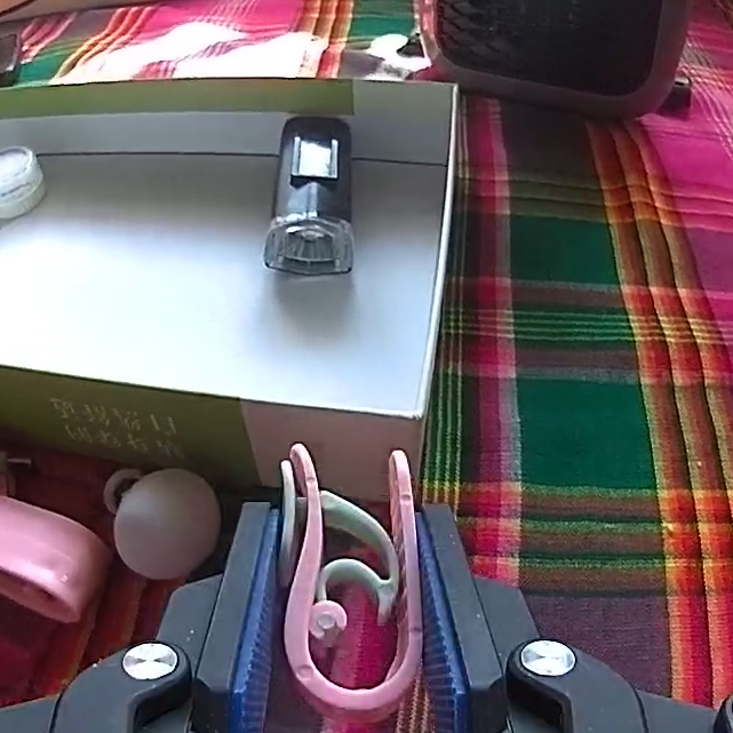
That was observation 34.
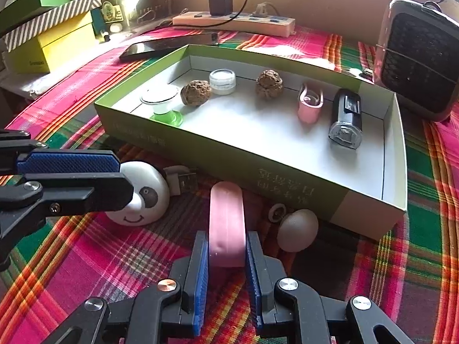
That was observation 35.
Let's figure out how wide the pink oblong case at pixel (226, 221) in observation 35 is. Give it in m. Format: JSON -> {"answer_m": 0.018}
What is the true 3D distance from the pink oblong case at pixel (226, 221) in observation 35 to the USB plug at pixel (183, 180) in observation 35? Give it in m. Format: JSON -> {"answer_m": 0.053}
